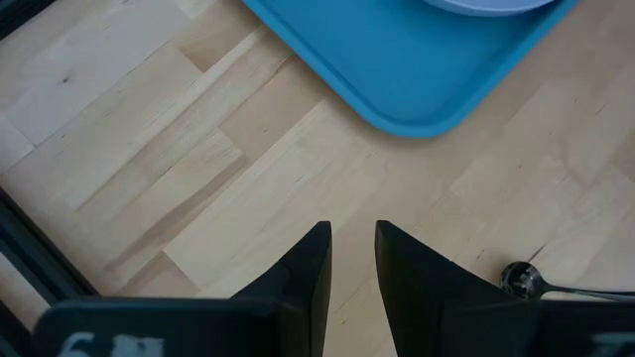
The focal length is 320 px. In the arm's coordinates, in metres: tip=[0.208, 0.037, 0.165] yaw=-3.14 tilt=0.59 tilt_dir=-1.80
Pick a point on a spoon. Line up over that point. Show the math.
Spoon: pixel (523, 284)
Spot straight below the gripper: (303, 248)
Error right in the picture ≈ 0.181 m
Error up in the picture ≈ -0.029 m
Picture right, in the arm's axes = (cos(yaw), sin(yaw)) = (cos(-3.14), sin(-3.14)) = (-1.000, -0.002)
Picture up, in the arm's axes = (-sin(yaw), cos(yaw)) = (0.002, -1.000)
Move = error right × picture right + error up × picture up = 0.181 × (-1.000, -0.002) + (-0.029) × (0.002, -1.000) = (-0.181, 0.029) m
Goal = tip + move = (0.208, 0.037) + (-0.181, 0.029) = (0.027, 0.066) m
Distance to move = √((-0.181)² + 0.029²) = 0.183 m
Already lined up (within 0.02 m)? 0.183 ≥ 0.02, so no
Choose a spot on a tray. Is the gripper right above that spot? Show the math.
Tray: pixel (413, 59)
Spot straight below the gripper: (303, 248)
Error right in the picture ≈ 0.101 m
Error up in the picture ≈ 0.176 m
Picture right, in the arm's axes = (cos(yaw), sin(yaw)) = (cos(-3.14), sin(-3.14)) = (-1.000, -0.002)
Picture up, in the arm's axes = (-sin(yaw), cos(yaw)) = (0.002, -1.000)
Move = error right × picture right + error up × picture up = 0.101 × (-1.000, -0.002) + 0.176 × (0.002, -1.000) = (-0.101, -0.176) m
Goal = tip + move = (0.208, 0.037) + (-0.101, -0.176) = (0.107, -0.139) m
Distance to move = √((-0.101)² + (-0.176)²) = 0.203 m
Lined up (within 0.02 m)? 0.203 ≥ 0.02, so no
